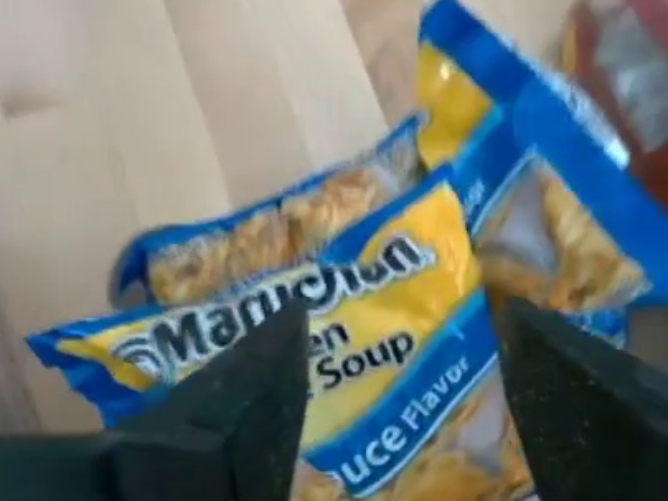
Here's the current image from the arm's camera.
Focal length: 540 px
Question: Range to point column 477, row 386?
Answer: approximately 182 mm

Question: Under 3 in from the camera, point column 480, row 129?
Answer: no

